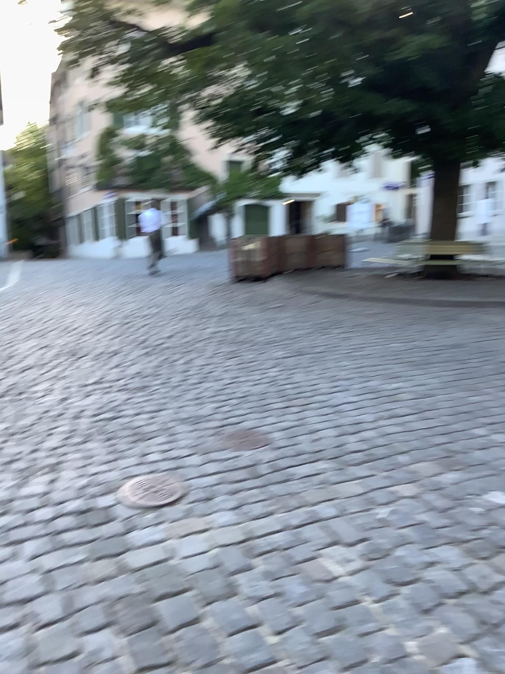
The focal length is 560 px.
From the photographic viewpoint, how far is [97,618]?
1.83 meters

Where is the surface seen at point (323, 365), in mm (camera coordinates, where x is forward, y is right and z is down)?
(4938, 635, 320)

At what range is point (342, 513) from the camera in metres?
2.48

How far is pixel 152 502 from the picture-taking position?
2590 mm

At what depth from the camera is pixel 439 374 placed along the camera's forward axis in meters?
4.66

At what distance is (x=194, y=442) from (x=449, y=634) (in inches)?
73.8

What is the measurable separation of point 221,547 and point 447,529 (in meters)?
0.95

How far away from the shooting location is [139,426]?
11.8 ft

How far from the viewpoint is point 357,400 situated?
4027 mm

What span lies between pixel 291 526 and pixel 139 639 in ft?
2.77

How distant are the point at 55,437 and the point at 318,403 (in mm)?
1773

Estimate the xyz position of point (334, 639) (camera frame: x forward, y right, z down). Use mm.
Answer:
(1743, 257, 964)

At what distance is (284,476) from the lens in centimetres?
286

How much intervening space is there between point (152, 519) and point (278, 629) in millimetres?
863

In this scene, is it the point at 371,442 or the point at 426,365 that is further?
the point at 426,365

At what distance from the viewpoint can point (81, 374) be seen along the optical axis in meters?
4.84

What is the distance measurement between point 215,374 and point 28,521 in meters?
2.49

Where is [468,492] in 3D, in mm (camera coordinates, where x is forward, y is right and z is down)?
(2643, 1022, 767)

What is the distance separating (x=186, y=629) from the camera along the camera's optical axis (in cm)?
178
